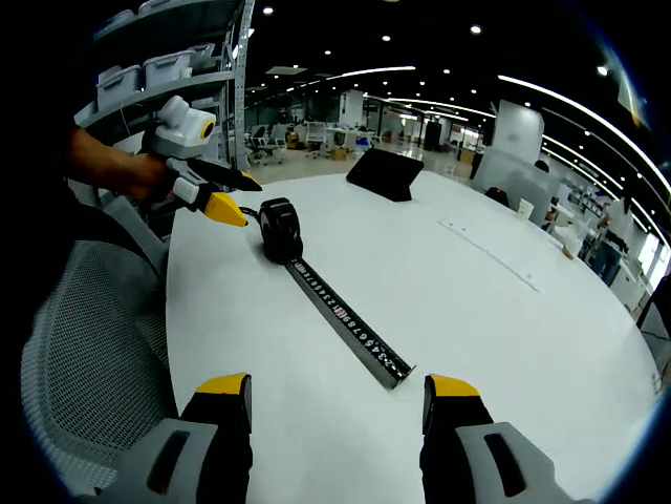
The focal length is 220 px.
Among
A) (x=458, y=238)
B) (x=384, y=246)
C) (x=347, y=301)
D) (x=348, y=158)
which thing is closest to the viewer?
(x=347, y=301)

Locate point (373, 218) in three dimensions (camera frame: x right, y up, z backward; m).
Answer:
(0.078, 0.104, -0.471)

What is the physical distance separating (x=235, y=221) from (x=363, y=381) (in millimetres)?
207

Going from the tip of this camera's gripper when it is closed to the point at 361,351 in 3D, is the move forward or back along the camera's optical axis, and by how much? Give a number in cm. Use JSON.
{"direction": "forward", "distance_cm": 9.5}

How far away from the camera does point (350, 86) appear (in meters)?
4.45

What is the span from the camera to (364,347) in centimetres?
21.8

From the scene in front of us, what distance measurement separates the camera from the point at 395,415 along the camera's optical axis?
171mm

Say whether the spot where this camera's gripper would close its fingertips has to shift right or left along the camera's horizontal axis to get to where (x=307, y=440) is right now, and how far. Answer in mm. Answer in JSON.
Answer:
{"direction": "left", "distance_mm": 30}

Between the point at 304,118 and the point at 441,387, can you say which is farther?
the point at 304,118

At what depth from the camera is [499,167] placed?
849 mm

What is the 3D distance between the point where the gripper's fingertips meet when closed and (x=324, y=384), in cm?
8.7

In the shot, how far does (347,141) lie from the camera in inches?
160.28

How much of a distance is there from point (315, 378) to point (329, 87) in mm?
6490

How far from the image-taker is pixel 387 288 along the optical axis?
12.05 inches

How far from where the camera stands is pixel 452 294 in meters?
0.31

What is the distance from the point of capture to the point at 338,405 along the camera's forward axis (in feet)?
0.58

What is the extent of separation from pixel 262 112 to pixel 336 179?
569.1 cm

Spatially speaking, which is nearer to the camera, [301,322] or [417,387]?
[417,387]

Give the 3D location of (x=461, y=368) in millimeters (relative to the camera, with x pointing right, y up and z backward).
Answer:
(144, -118, -210)

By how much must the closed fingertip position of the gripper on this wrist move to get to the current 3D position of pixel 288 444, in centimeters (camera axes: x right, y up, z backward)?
(-4.6, -9.1, -1.7)

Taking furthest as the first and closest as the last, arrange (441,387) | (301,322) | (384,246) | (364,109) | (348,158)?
(364,109) > (348,158) > (384,246) > (301,322) > (441,387)

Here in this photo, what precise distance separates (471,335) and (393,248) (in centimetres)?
20.2

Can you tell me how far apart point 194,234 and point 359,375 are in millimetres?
410

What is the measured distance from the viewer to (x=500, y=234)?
50.8 centimetres

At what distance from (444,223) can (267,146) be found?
167.07 inches

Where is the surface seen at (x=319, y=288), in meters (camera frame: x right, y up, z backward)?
(-0.024, -0.027, -0.283)
